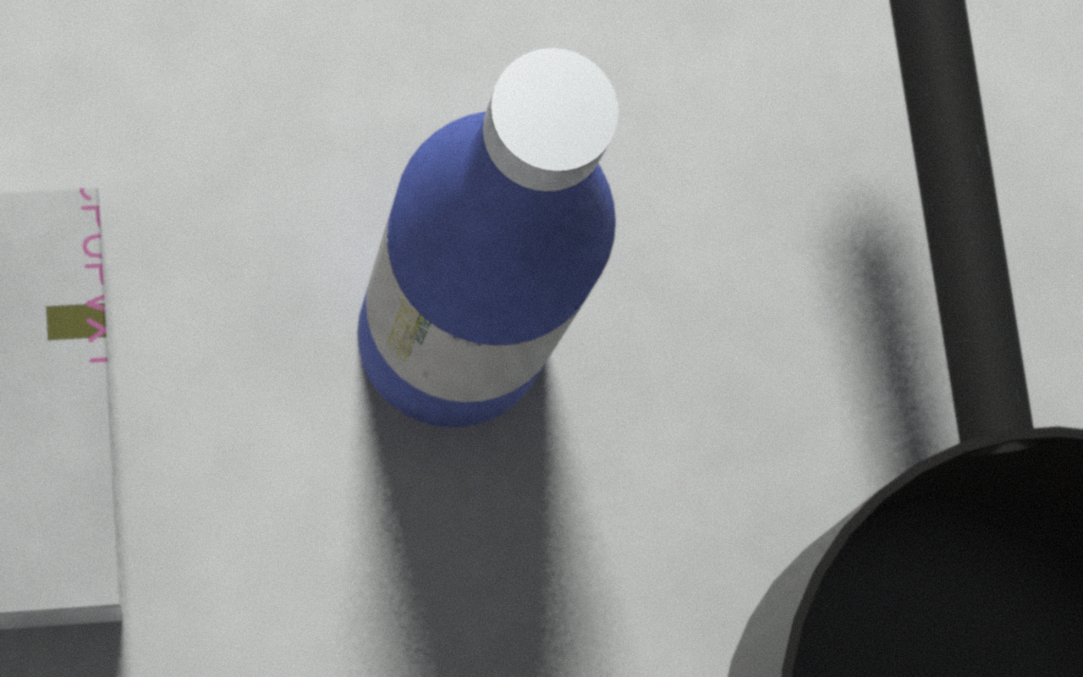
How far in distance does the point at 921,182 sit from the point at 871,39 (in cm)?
12.8

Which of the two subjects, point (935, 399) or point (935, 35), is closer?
point (935, 35)

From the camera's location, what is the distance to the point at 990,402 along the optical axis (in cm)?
76.3

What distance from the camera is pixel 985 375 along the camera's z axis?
0.763 meters

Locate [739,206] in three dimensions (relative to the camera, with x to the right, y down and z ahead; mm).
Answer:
(65, -43, 868)

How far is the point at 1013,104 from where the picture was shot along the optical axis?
0.890 metres

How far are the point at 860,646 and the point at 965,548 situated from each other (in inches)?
1.87

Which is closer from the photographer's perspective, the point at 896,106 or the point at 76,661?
the point at 76,661

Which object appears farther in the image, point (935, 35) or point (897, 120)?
point (897, 120)

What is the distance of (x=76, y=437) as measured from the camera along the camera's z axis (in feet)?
2.581

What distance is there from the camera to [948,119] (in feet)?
2.508

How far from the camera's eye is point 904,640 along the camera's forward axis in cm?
83.8

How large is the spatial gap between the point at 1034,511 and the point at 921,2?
18.3 cm

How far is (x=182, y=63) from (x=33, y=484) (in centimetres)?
15.3

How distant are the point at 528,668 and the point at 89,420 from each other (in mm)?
156

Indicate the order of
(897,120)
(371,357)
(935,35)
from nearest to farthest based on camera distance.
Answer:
(935,35) < (371,357) < (897,120)

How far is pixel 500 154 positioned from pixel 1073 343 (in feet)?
1.022

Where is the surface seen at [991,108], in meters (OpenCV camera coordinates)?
(0.150, -0.077, 0.888)

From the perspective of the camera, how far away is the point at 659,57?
0.876 meters

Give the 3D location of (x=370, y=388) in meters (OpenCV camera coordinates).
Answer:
(-0.054, 0.016, 0.837)

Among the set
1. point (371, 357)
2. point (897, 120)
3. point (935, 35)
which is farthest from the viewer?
point (897, 120)

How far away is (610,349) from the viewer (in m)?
0.851

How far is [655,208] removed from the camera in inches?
34.00
